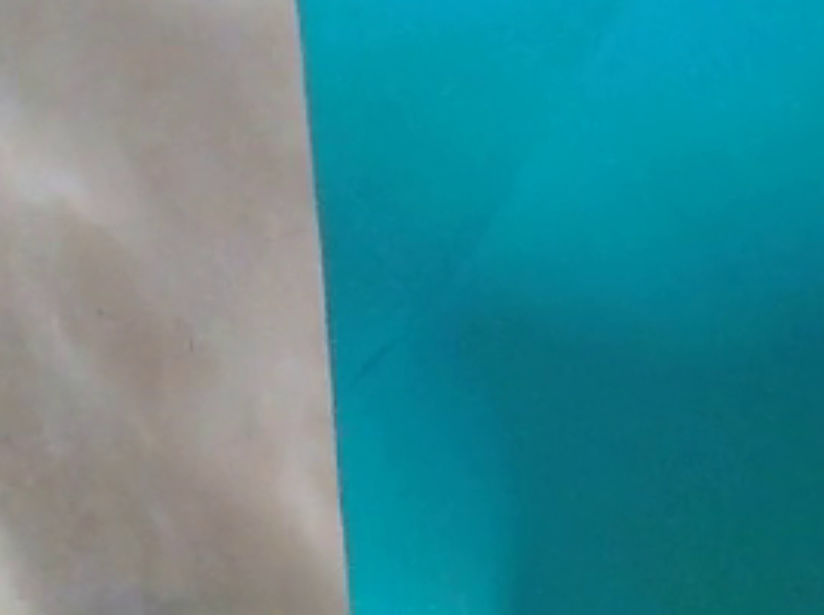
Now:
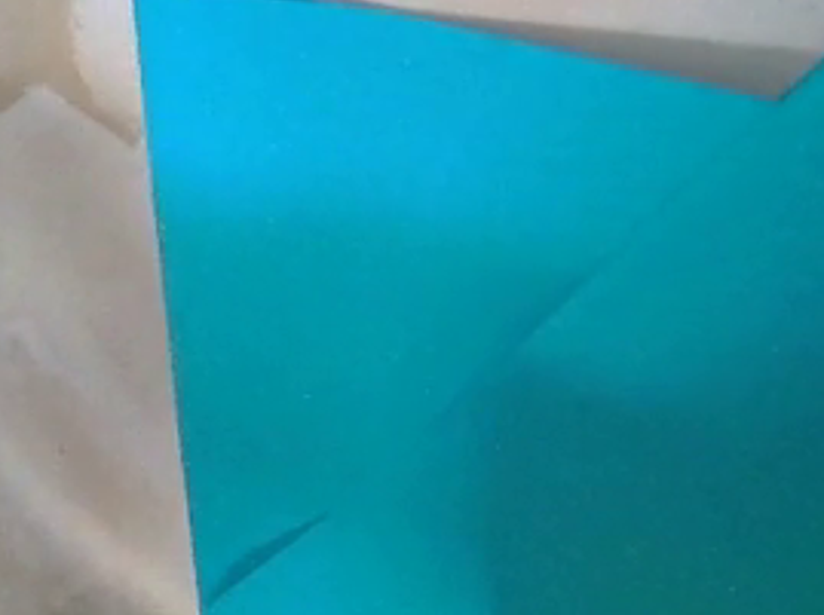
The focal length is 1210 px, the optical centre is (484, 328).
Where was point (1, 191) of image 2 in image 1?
[47, 20]
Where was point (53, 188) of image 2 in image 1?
[101, 0]
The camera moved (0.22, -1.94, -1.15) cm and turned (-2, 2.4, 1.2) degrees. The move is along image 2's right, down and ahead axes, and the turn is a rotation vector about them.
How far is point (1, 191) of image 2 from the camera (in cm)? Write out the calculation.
Match in image 1: (47, 20)
Lens distortion: small
Without the rotation = (47, 20) rotated by (2, -2.4, -1.2) degrees = (-23, -21)
Disparity in y = -21 - 191 = -212 px
Pixels from centre = -21 - 328 = -349 px
Depth = (focal length * move down - pixels from centre * move ahead) / disparity = (1210 * (-1.94) - (-349) * (-1.15)) / (-212) = (-2347.4 - 401.35) / (-212) = -2748.75 / (-212) = 13.0 cm
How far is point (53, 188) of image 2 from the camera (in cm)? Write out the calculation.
Match in image 1: (101, 0)
Lens distortion: small
Without the rotation = (101, 0) rotated by (2, -2.4, -1.2) degrees = (33, -42)
Disparity in y = -42 - 188 = -230 px
Pixels from centre = -42 - 328 = -370 px
Depth = (focal length * move down - pixels from centre * move ahead) / disparity = (1210 * (-1.94) - (-370) * (-1.15)) / (-230) = (-2347.4 - 425.5) / (-230) = -2772.9 / (-230) = 12.1 cm
